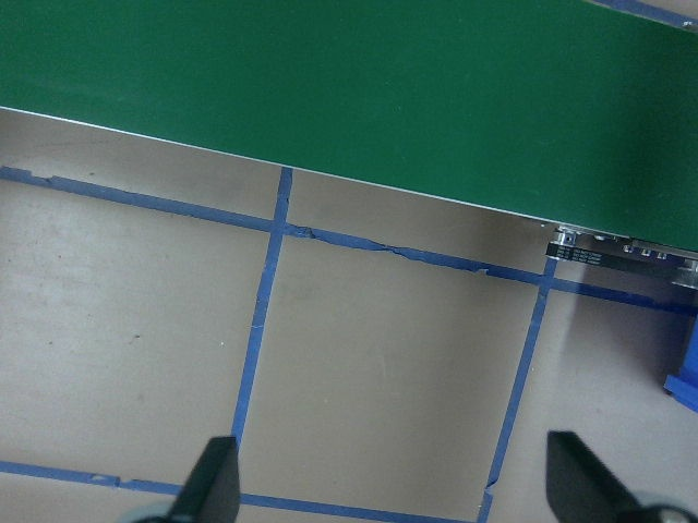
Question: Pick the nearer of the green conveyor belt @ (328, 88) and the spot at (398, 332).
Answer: the green conveyor belt @ (328, 88)

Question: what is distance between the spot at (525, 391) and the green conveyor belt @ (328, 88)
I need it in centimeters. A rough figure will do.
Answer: 31 cm

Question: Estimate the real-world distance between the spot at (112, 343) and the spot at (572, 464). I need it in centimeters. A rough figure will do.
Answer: 37 cm

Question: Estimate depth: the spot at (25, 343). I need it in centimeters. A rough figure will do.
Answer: 40 cm

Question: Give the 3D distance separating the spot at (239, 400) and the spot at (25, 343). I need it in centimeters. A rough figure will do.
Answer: 17 cm

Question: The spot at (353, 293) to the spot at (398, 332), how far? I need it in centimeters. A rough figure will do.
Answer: 5 cm

